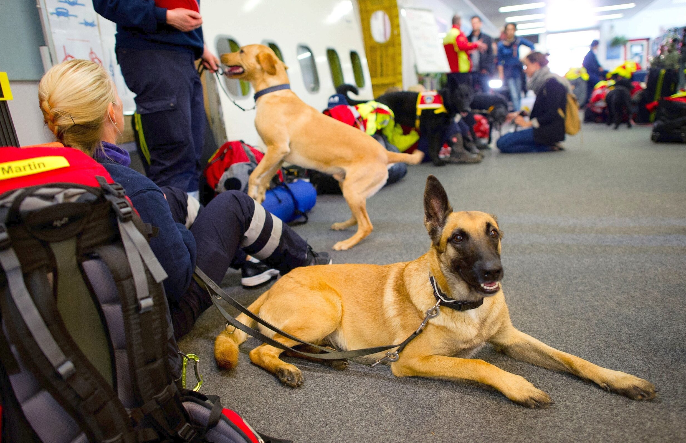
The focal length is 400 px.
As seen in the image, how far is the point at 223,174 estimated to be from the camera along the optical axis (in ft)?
11.8

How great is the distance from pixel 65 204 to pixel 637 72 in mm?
16299

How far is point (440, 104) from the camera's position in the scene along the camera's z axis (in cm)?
584

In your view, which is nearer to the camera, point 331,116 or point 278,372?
point 278,372

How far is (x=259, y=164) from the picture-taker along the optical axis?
11.0 ft

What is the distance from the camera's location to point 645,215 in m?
3.25

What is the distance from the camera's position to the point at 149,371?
1.01m

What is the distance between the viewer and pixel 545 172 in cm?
526

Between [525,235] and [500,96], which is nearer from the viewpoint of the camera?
[525,235]

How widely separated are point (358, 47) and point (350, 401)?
26.2ft

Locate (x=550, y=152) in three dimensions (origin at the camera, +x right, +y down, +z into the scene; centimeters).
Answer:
(359, -119, 686)

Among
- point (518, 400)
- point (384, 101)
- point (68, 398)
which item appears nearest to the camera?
point (68, 398)

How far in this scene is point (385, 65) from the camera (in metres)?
8.88

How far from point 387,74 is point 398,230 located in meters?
6.45

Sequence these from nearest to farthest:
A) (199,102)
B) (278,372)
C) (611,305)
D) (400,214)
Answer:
(278,372) → (611,305) → (199,102) → (400,214)

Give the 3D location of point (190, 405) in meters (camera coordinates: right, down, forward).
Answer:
(-0.44, 0.53, 1.16)

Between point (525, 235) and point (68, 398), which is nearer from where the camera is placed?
point (68, 398)

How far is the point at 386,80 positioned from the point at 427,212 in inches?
313

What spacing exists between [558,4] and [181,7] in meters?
20.6

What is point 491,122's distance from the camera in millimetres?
7826

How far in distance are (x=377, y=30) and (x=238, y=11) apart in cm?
456

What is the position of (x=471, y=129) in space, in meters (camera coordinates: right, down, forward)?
(2.33, -1.66, 7.21)

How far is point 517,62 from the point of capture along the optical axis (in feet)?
35.5
